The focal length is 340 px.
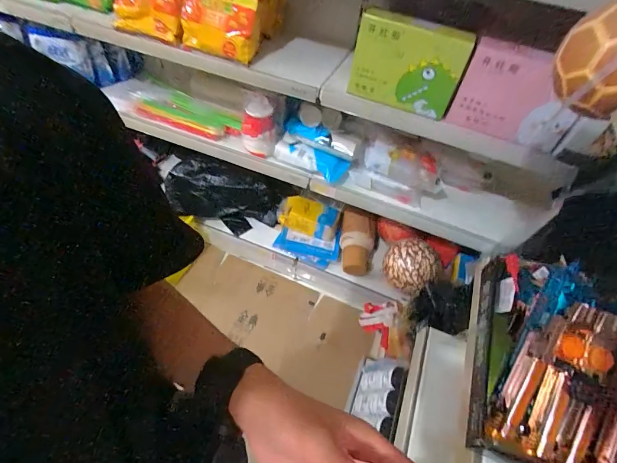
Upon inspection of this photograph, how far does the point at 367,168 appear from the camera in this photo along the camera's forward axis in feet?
3.743

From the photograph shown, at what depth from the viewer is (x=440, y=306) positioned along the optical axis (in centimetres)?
114.5

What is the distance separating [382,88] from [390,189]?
14.50 inches

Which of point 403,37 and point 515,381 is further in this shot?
point 403,37

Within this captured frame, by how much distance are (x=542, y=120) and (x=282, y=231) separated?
1.014 meters

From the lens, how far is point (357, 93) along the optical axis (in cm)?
94.8

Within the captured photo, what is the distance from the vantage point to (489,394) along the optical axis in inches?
17.64

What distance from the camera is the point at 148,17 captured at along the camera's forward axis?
102.7 cm

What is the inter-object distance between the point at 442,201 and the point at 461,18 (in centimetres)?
53.9

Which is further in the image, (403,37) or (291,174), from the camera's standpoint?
(291,174)

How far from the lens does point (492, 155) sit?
925 millimetres

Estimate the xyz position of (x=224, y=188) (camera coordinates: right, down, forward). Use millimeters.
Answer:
(-399, -206, 1615)

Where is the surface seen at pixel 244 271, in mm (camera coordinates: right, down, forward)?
(-308, 195, 1640)

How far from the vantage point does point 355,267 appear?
56.53 inches

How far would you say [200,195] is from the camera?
1.604 metres

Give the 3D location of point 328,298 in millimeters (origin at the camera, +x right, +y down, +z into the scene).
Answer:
(92, 312, 1588)

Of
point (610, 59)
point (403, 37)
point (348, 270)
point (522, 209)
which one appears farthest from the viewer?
point (348, 270)

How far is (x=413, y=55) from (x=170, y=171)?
1.200 metres

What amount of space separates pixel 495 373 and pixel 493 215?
735 mm

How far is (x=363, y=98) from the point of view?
3.093ft

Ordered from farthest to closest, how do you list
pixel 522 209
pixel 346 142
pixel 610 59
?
pixel 346 142 → pixel 522 209 → pixel 610 59

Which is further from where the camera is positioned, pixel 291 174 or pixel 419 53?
pixel 291 174

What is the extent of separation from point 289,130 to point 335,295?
768 millimetres
